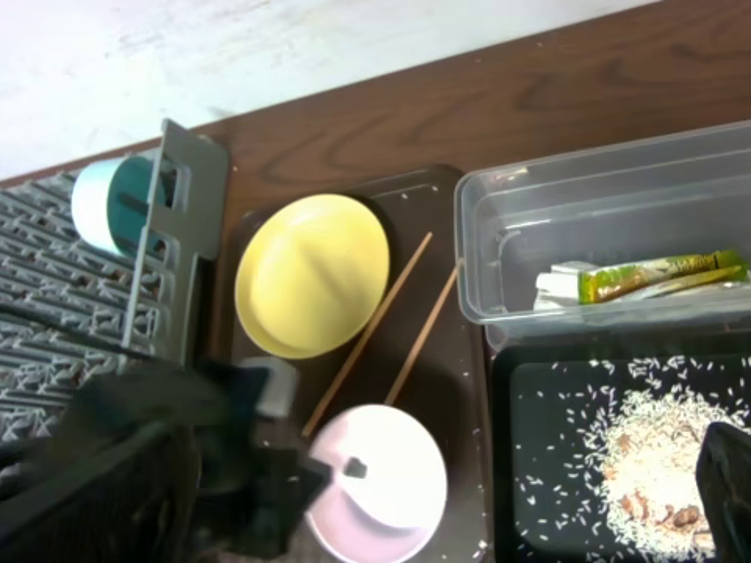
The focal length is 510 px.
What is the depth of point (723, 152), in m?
0.398
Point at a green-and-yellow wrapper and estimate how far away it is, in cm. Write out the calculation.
Position in the image: (610, 282)
Endpoints: (580, 290), (737, 254)
Span in the image = sqrt((737 - 580)^2 + (290 - 254)^2) = 161 px
Actual span: about 12.7 cm
Distance = focal length * actual span / span in the image = 510 * 12.7 / 161 = 40.2 cm
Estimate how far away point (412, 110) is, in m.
0.603
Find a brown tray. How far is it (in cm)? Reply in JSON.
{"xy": [409, 197], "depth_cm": 55.9}
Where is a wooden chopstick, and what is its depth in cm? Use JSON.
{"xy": [443, 294], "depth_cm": 50.9}
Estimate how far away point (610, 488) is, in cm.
40.5
